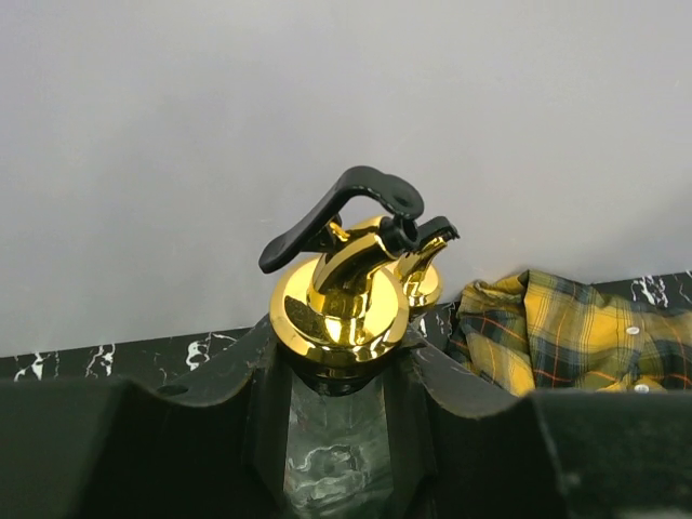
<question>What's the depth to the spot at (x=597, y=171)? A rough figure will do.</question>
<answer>39 cm.</answer>
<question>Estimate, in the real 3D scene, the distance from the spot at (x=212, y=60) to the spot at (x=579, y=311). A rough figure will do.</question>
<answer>44 cm.</answer>
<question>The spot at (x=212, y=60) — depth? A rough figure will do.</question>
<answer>24 cm.</answer>
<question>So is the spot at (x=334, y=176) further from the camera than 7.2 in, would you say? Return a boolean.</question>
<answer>True</answer>
